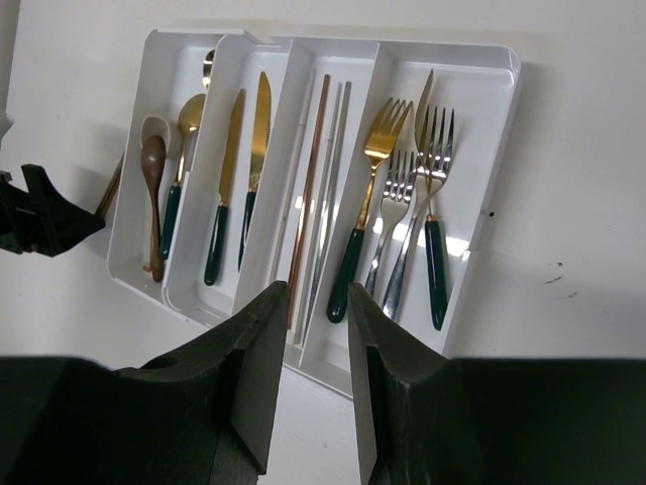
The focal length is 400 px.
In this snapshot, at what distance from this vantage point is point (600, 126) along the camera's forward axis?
256 mm

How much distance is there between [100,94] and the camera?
51.1 cm

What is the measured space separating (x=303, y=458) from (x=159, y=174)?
31.7cm

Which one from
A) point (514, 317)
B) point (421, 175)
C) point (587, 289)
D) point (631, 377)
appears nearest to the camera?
point (631, 377)

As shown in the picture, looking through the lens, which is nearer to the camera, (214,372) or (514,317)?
(214,372)

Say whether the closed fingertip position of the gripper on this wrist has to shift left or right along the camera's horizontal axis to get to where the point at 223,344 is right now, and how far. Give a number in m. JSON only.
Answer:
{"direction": "left", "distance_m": 0.018}

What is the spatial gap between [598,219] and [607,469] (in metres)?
0.277

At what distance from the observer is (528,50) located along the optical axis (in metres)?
0.276

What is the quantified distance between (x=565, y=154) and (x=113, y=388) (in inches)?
11.74

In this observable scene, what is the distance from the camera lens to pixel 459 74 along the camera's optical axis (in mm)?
294

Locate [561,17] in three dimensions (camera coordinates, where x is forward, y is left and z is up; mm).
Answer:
(266, -156, 151)

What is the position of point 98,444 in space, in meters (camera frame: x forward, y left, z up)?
(0.036, 0.021, -0.019)

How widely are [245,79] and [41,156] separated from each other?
0.396 m

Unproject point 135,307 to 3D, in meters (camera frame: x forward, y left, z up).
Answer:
(0.476, 0.237, -0.082)

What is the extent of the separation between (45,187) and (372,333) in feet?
1.482

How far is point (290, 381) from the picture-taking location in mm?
370

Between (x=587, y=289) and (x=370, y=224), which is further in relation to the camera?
(x=370, y=224)

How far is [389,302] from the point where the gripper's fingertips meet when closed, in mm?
177

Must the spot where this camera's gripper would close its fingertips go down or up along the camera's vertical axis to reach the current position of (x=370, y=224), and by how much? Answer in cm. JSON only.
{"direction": "up", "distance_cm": 3.1}

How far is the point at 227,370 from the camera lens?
0.070 meters

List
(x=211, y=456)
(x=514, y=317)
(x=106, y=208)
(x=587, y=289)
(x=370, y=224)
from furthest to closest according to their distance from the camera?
(x=106, y=208), (x=370, y=224), (x=514, y=317), (x=587, y=289), (x=211, y=456)

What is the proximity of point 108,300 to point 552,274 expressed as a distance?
1.637 ft

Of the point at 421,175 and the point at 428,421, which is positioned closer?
the point at 428,421

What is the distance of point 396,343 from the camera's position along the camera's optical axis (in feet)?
0.285

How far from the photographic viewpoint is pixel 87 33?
0.525m

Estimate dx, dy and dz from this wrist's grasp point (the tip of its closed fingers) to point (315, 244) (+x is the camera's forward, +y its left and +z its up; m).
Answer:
(0.203, 0.009, 0.015)

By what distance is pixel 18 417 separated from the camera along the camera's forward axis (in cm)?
3.1
